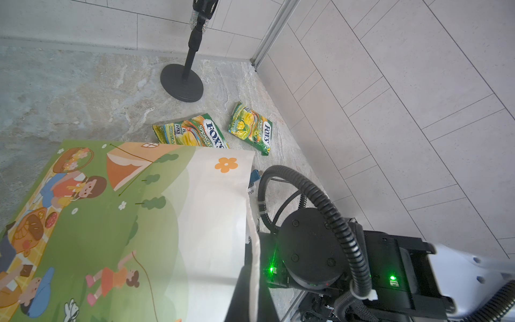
the black microphone stand seen at (181, 82) or the packet seen at (249, 125) nearer to camera
The black microphone stand.

Could you tell me whether the packet seen at (249, 125) would fit into a gap 21cm wide? (yes/no)
Yes.

Distance of the packet seen at (249, 125) relative to the black microphone stand seen at (181, 82) (centimeters)? Round it.
22cm.

